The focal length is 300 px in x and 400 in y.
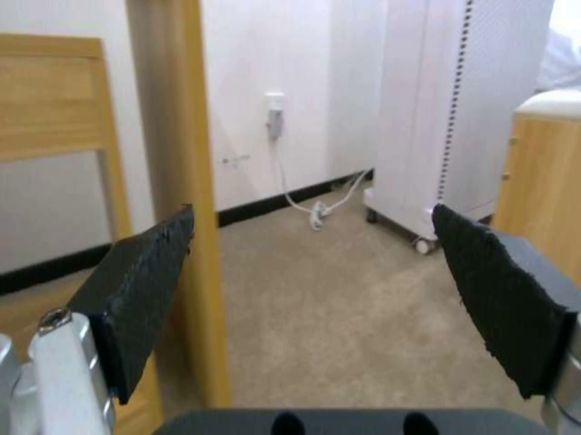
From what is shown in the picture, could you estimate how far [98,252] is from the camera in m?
0.948

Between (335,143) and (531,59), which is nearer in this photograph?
(531,59)

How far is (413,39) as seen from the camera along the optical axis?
92.7cm

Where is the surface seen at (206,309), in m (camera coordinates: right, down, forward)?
(-0.125, 0.103, 0.430)

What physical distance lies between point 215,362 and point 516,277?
0.447 meters

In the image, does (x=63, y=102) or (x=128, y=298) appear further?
(x=63, y=102)

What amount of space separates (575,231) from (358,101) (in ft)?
3.404

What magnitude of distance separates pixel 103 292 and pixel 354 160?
5.172ft

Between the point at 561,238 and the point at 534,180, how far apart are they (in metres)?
0.107

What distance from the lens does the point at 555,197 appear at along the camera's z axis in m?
0.612

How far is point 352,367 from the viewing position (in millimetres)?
637

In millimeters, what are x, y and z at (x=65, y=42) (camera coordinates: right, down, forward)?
(-223, -129, 287)

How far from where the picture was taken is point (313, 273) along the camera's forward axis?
0.916 metres

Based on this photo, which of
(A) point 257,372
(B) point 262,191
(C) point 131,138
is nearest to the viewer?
(A) point 257,372

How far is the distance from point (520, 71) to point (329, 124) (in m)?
0.743

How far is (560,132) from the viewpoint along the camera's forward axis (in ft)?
1.925

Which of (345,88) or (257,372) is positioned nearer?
(257,372)

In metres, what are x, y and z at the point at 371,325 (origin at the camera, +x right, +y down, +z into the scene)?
(0.204, 0.208, 0.736)

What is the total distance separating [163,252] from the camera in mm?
96

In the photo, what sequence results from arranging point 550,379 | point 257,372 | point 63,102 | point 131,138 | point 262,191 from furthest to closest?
1. point 262,191
2. point 131,138
3. point 257,372
4. point 63,102
5. point 550,379

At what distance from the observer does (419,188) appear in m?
0.988

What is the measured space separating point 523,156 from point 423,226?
385 millimetres

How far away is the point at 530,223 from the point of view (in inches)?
25.62
